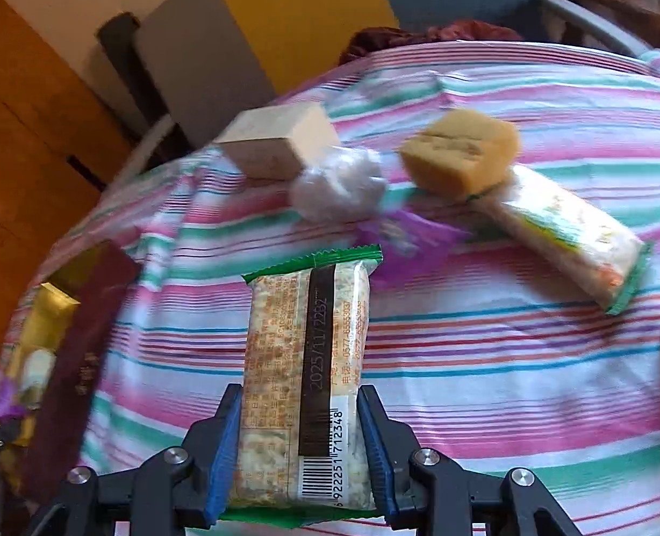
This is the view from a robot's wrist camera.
### Please tell me the depth of pixel [107, 332] as seen from the camera. (in inches) Reply in plain English.
The distance from the camera to pixel [107, 332] is 10 inches.

### Checking: how far is the cream box from my camera right now (inches)? Reply in plain English.
The distance from the camera to the cream box is 10 inches.

### Point to a white wrapped bun.
[337, 188]

### Find a green-edged cracker packet and give the pixel.
[307, 360]

